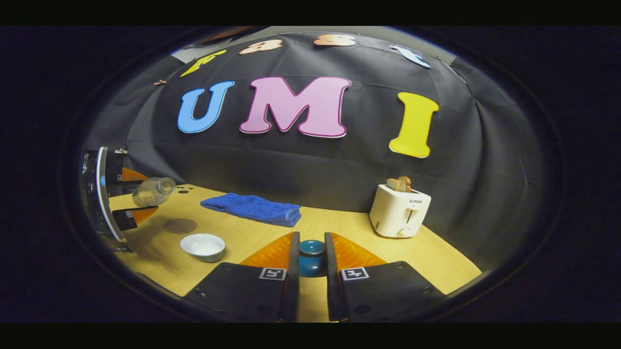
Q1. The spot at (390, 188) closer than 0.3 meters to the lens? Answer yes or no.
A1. no

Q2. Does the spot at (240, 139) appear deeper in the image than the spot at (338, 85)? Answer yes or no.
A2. yes

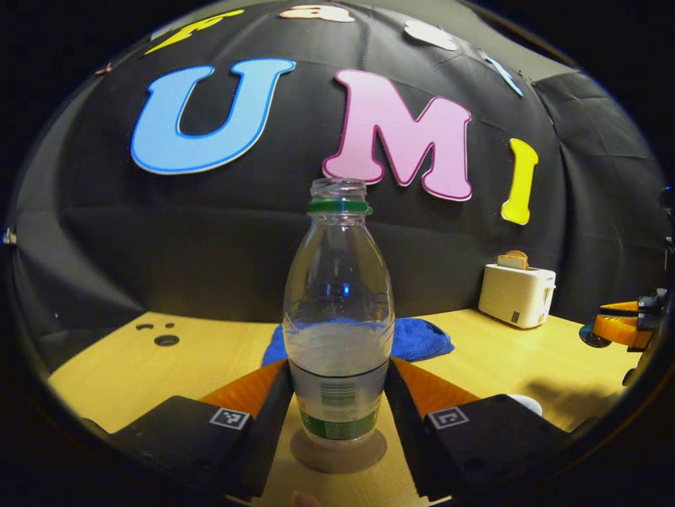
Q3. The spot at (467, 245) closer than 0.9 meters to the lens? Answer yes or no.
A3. yes

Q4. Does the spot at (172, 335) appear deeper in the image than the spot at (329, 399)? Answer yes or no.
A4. yes

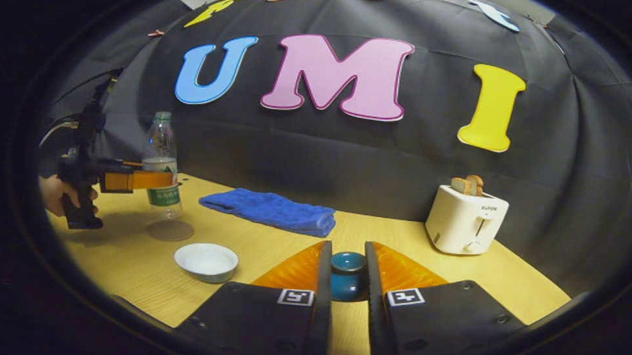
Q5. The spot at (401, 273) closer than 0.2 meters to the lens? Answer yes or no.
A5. yes

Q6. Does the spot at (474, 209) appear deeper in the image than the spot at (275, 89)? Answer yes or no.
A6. no

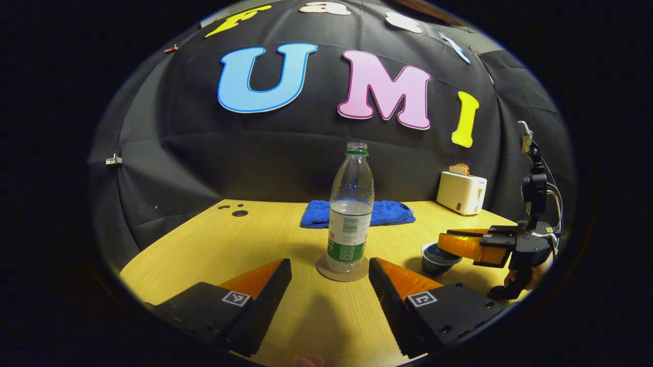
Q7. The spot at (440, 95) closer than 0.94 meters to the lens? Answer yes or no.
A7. yes

